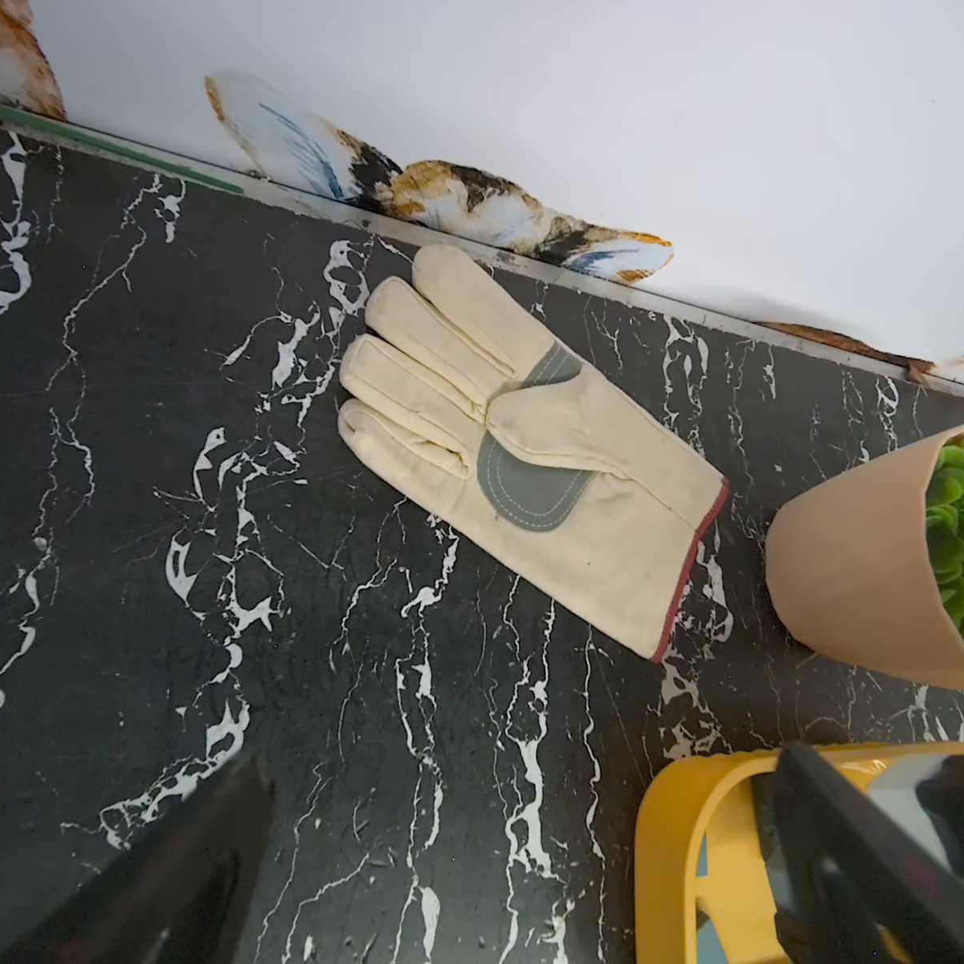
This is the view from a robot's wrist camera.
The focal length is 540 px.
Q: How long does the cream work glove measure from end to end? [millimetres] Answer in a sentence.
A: Physically, the cream work glove is about 240 mm in length.
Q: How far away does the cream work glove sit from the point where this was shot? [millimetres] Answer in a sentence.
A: Seen from the camera, the cream work glove lies at a depth of 313 mm.
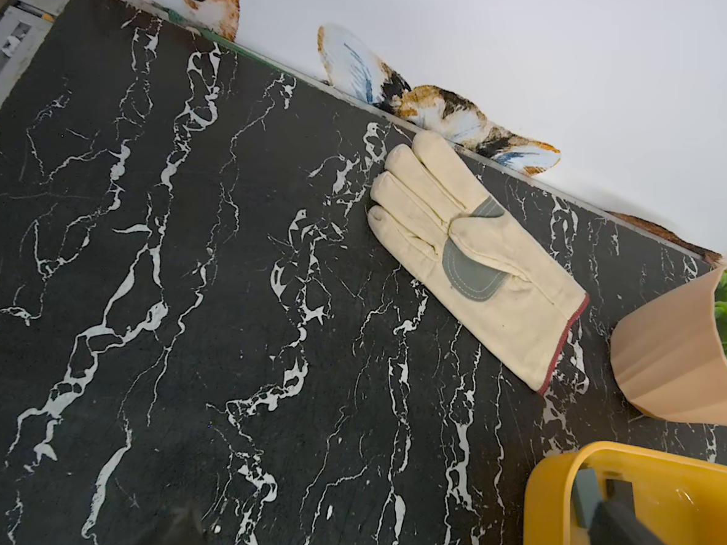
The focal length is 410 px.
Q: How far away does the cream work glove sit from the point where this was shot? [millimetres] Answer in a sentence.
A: Seen from the camera, the cream work glove lies at a depth of 398 mm.
